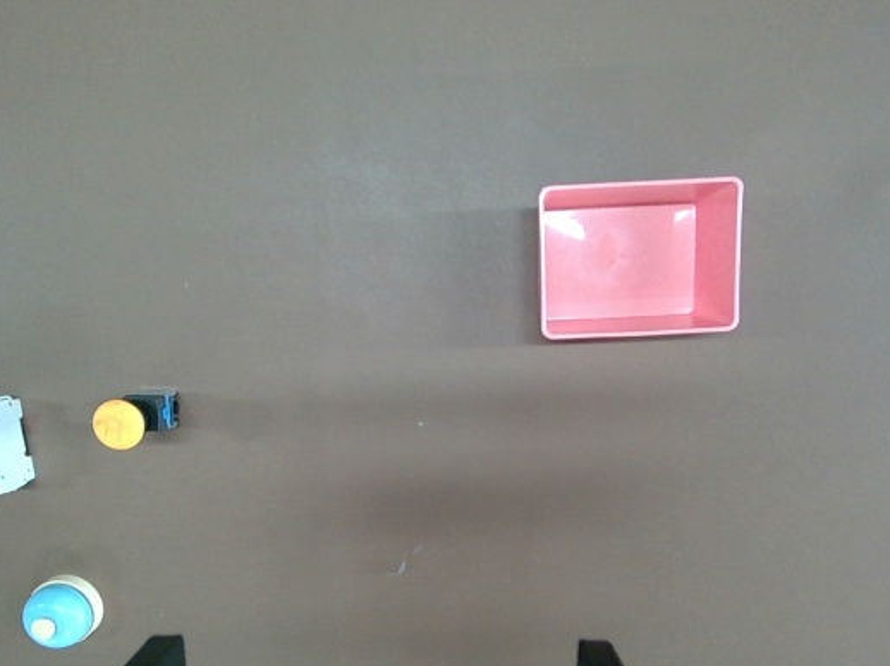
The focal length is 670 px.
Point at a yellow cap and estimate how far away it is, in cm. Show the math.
Location: (115, 421)
Edges: (93, 424), (145, 424)
Apparent size = 145 − 93 = 52 px
True size ≈ 3.9 cm
Distance from the camera = focal length × true size / apparent size = 670 × 3.9 / 52 = 50.2 cm
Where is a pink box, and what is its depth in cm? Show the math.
Location: (640, 256)
Edges: (542, 263), (739, 254)
Apparent size = √((739 − 542)² + (263 − 254)²) = 197 px
True size ≈ 14.9 cm
Distance from the camera = focal length × true size / apparent size = 670 × 14.9 / 197 = 50.7 cm
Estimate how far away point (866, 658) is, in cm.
61.1
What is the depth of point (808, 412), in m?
0.569
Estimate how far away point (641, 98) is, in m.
0.523
